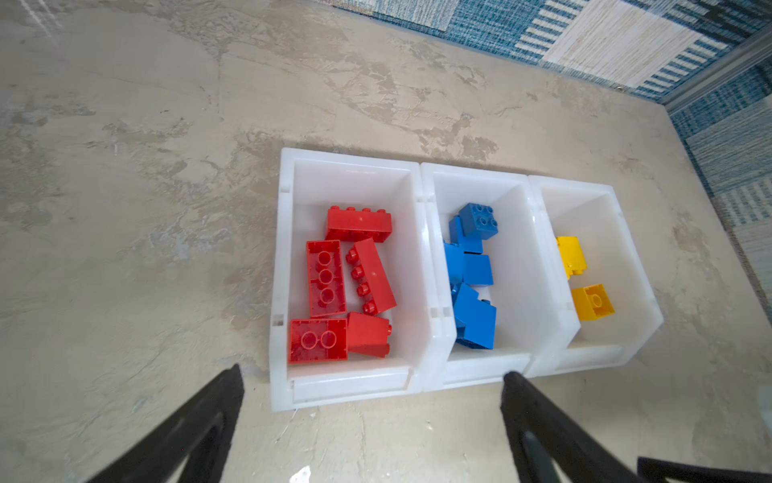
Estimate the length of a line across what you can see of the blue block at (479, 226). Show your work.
Real span ~ 3.8 cm
Opposite edges: (474, 204), (483, 239)
Span in the image = sqrt((483 - 474)**2 + (239 - 204)**2) = 36 px
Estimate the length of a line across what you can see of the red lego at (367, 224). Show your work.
Real span ~ 6.2 cm
Opposite edges: (327, 222), (391, 226)
Span in the image = sqrt((391 - 327)**2 + (226 - 222)**2) = 64 px
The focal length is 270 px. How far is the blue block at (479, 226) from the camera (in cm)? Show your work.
Depth = focal length * real span / span in the image = 270 * 3.8 / 36 = 28.5 cm
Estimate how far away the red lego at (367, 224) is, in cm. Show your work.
Depth = focal length * real span / span in the image = 270 * 6.2 / 64 = 26.2 cm
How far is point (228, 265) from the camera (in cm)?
24.9
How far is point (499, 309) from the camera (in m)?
0.30
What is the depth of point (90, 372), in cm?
19.9
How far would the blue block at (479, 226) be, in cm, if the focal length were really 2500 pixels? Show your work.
Depth = focal length * real span / span in the image = 2500 * 3.8 / 36 = 263.9 cm
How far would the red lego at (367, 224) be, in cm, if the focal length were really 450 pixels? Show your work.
Depth = focal length * real span / span in the image = 450 * 6.2 / 64 = 43.6 cm
